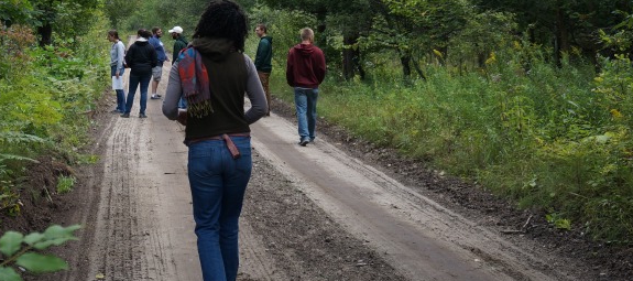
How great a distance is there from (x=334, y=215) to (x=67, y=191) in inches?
139

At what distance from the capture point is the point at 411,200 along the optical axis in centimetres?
1025

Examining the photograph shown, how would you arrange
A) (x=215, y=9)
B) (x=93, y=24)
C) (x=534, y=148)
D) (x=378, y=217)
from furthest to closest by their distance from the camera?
(x=93, y=24)
(x=534, y=148)
(x=378, y=217)
(x=215, y=9)

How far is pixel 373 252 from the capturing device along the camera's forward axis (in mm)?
7681

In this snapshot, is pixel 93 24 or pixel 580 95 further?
pixel 93 24

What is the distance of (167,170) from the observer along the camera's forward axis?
11.8m

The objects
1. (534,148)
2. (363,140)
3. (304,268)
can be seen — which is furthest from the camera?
(363,140)

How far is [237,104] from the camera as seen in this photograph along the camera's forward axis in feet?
18.8

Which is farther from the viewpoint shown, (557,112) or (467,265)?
(557,112)

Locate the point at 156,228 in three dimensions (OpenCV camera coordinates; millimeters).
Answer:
(-1702, 939, 8402)

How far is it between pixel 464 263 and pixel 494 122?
554 cm

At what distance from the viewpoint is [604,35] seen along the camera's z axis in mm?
11250

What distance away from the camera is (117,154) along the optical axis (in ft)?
43.2

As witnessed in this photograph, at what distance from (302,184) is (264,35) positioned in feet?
25.4

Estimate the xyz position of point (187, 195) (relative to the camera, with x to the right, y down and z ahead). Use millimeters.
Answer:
(-1638, 700, 10042)

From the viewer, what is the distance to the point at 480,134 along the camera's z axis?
12355 millimetres

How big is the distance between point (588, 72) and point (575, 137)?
3.85m

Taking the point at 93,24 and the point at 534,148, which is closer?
the point at 534,148

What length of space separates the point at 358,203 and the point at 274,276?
3.20 m

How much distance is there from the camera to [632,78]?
10789 mm

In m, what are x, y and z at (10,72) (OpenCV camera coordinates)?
(-5.25, -1.17, 13.41)

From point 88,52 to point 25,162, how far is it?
2079 cm

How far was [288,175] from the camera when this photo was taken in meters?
11.6
